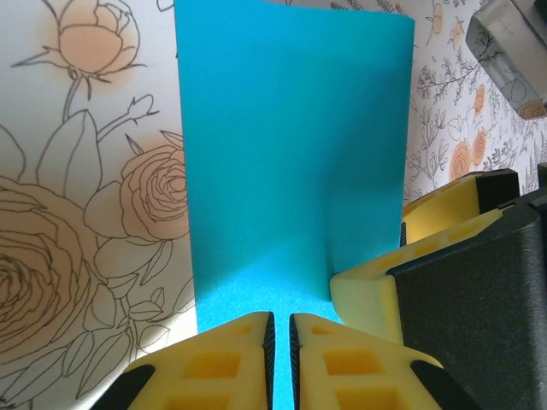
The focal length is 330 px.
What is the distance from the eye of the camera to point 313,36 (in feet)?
0.343

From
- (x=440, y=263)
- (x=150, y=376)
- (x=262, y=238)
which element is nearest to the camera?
(x=150, y=376)

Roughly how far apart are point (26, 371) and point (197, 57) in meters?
0.085

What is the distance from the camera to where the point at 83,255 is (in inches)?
3.08

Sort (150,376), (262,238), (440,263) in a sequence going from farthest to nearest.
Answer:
1. (262,238)
2. (440,263)
3. (150,376)

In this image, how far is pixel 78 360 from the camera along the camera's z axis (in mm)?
81

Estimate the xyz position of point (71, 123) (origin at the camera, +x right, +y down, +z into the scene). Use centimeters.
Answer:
(-4.5, -1.8, 7.2)

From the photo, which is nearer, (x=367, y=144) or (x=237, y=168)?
(x=237, y=168)

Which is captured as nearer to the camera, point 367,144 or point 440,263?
point 440,263

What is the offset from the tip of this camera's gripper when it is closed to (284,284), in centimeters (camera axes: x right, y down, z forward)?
(0.1, -0.6, 2.6)

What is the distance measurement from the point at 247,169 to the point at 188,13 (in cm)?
4.5

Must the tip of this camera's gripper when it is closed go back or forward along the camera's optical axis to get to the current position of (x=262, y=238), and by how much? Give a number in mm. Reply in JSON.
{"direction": "forward", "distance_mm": 18}

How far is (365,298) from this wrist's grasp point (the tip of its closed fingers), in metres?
0.028

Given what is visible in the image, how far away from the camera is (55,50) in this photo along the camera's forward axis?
0.224 ft

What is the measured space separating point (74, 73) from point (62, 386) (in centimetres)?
7.4

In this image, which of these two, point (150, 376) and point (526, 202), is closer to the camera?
point (150, 376)

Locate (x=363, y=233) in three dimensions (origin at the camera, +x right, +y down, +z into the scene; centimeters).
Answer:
(3.5, 1.1, 13.3)

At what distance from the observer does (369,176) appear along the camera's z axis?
0.421 feet

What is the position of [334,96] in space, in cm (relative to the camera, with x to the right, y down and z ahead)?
(2.0, -3.7, 11.3)

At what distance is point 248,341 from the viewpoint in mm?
73

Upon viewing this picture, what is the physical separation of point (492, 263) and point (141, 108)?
0.310 feet

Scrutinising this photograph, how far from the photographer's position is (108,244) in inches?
3.22

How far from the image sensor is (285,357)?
4.95 inches

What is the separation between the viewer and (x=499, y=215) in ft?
0.301

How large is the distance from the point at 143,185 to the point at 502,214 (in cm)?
9.7

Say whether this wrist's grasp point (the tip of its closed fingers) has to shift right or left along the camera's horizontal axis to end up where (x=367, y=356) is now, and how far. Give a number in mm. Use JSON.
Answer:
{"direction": "right", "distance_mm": 17}

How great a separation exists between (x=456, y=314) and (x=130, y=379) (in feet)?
0.258
